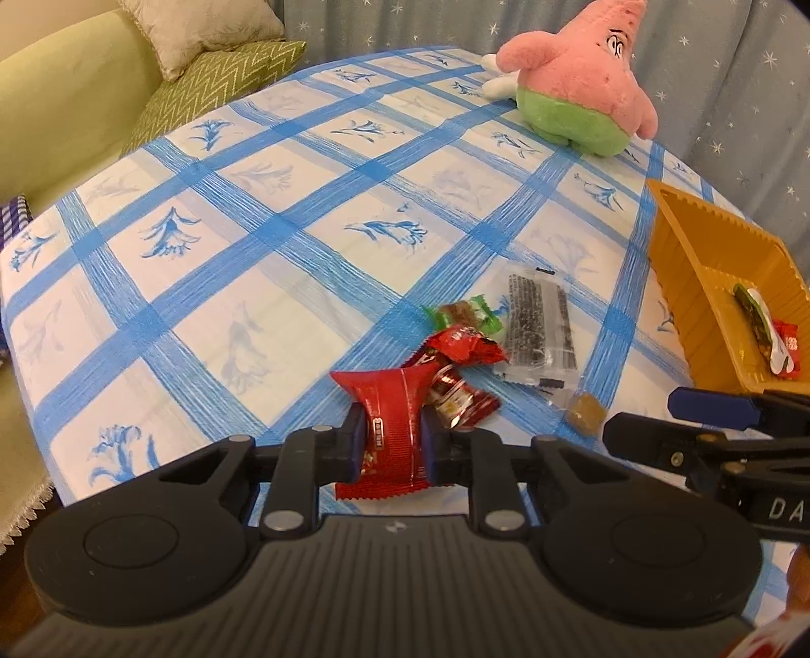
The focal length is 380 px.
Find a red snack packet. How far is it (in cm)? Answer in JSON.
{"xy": [392, 425], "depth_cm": 14.5}
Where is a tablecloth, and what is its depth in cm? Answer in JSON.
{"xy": [242, 284], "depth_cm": 22.3}
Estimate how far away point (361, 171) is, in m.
0.307
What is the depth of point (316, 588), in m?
0.044
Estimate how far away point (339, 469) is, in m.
0.096
